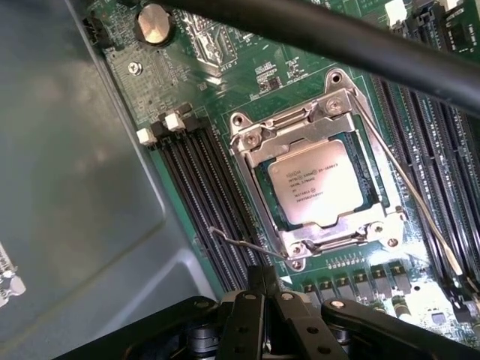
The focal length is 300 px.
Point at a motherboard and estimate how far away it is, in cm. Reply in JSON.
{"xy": [225, 44], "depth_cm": 15.9}
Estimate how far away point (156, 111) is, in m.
0.180
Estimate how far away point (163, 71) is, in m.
0.172
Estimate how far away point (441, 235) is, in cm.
15.4
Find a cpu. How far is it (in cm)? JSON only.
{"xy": [319, 189], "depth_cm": 15.8}
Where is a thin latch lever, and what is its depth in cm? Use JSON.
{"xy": [417, 196], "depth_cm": 15.1}
